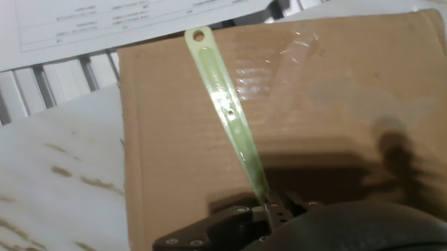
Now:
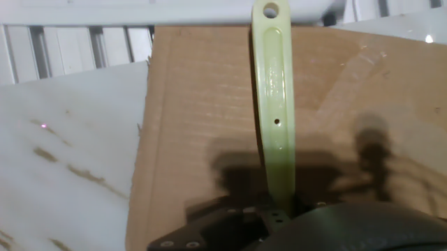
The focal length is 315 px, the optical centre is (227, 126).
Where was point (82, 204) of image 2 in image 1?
[97, 208]
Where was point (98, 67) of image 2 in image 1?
[92, 90]
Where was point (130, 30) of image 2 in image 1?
[112, 54]
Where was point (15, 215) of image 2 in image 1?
[44, 225]
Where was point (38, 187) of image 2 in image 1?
[59, 198]
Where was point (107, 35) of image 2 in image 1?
[94, 62]
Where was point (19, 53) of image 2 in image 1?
[27, 90]
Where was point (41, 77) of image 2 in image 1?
[48, 107]
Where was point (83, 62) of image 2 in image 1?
[79, 88]
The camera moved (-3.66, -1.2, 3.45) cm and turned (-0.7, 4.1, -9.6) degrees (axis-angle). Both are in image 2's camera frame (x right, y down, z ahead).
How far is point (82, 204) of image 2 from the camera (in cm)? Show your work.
In image 1: (97, 208)
Lens distortion: small
With the camera's turn undone = (97, 208) rotated by (0.7, -4.1, 9.6) degrees = (58, 181)
Disparity in x = 58 - 82 = -24 px
Pixels from centre = 58 - 227 = -169 px
Depth = (focal length * move right - pixels from centre * move ahead) / disparity = (315 * (-3.66) - (-169) * 3.45) / (-24) = (-1152.9 - (-583.05)) / (-24) = -569.85 / (-24) = 23.7 cm
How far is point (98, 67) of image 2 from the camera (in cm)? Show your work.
In image 1: (92, 90)
Lens distortion: small
With the camera's turn undone = (92, 90) rotated by (0.7, -4.1, 9.6) degrees = (73, 60)
Disparity in x = 73 - 98 = -25 px
Pixels from centre = 73 - 227 = -154 px
Depth = (focal length * move right - pixels from centre * move ahead) / disparity = (315 * (-3.66) - (-154) * 3.45) / (-25) = (-1152.9 - (-531.3)) / (-25) = -621.6 / (-25) = 24.9 cm
